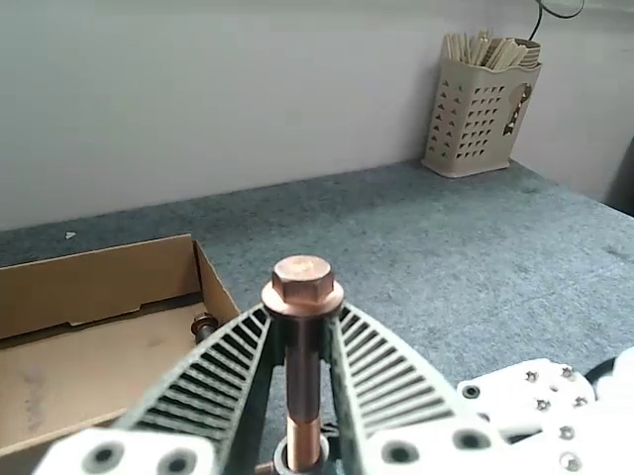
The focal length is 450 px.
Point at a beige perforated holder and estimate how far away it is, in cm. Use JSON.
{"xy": [480, 104], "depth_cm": 60.5}
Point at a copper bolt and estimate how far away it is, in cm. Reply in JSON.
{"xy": [302, 294], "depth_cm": 11.4}
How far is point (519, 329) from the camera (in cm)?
39.2
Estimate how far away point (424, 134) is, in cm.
68.6
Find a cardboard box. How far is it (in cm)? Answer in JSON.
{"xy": [95, 322], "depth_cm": 34.5}
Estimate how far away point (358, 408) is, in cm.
8.5
